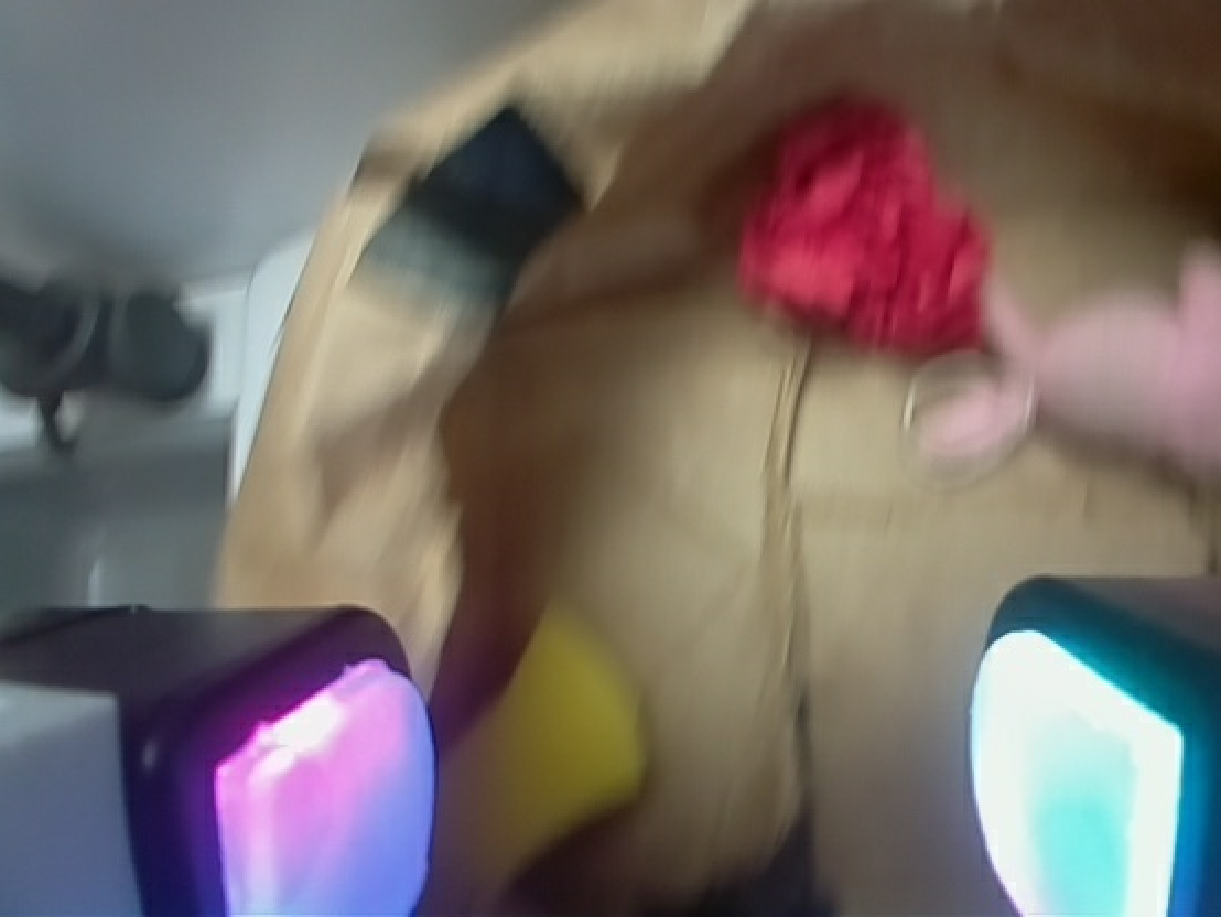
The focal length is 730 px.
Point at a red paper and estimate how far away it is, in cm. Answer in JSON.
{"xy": [865, 225], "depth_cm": 17.6}
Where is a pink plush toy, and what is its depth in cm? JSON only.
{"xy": [1195, 373], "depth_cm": 15.5}
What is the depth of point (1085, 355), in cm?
16.6
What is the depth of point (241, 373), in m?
0.243
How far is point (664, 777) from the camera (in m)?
0.185
